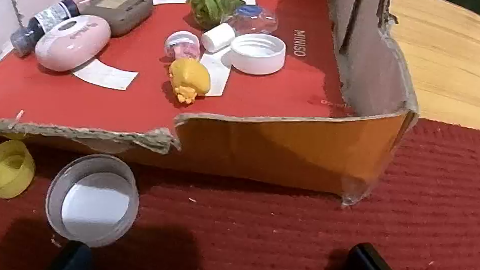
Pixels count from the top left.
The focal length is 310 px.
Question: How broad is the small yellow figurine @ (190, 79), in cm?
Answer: Roughly 1.9 centimetres.

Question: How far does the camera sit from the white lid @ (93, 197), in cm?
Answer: Roughly 13.1 centimetres.

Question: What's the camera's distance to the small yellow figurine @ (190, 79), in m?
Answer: Somewhere near 0.147 metres.

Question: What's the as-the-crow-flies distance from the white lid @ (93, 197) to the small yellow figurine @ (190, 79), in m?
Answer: Best guess: 0.072 metres.

